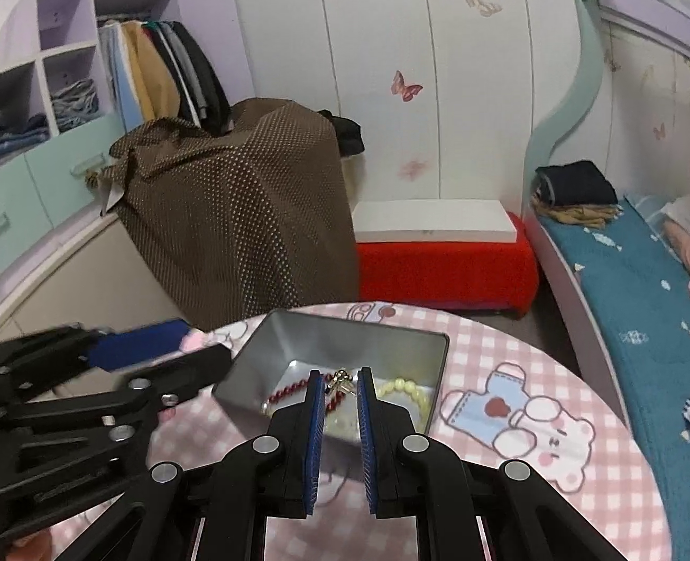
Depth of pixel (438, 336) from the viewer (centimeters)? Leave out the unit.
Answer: 21.7
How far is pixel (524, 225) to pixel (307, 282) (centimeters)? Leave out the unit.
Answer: 100.6
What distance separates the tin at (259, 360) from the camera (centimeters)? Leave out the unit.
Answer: 25.3
